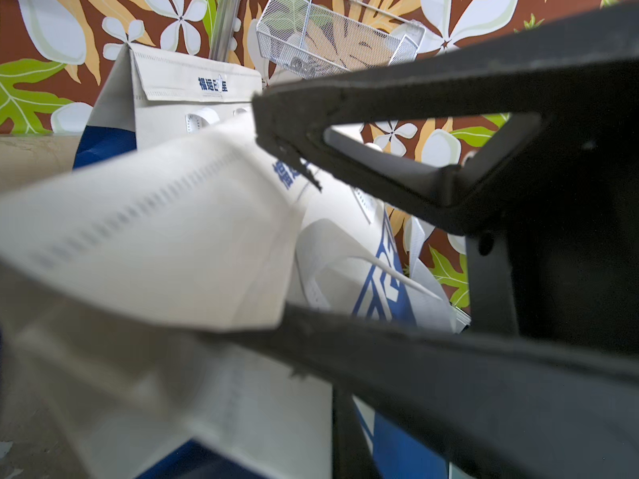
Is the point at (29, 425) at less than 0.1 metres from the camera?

No

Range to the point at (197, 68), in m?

0.252 metres

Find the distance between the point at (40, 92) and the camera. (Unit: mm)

483 millimetres

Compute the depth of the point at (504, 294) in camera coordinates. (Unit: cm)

7.4 centimetres

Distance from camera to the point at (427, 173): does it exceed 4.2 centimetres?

Yes

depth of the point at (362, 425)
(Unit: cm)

9.2 centimetres

